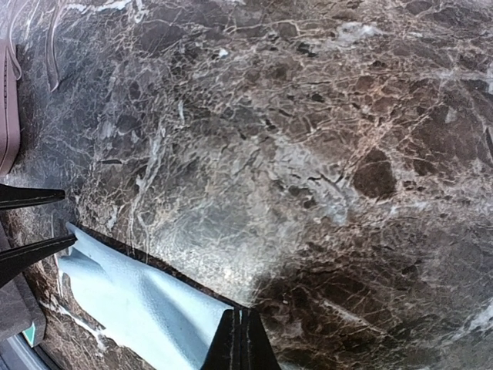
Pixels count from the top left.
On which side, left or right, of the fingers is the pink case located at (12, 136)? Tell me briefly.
Confirmed: left.
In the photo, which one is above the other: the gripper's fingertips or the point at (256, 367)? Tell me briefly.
The gripper's fingertips appear above the point at (256, 367) in the photo.
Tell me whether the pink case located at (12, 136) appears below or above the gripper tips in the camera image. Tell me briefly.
In the camera image, the pink case located at (12, 136) is above the gripper tips.
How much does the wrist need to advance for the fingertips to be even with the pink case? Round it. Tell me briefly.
That'd be 5 inches.
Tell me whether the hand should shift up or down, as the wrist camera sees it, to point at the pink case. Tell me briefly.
Shift up, then it points at the pink case.
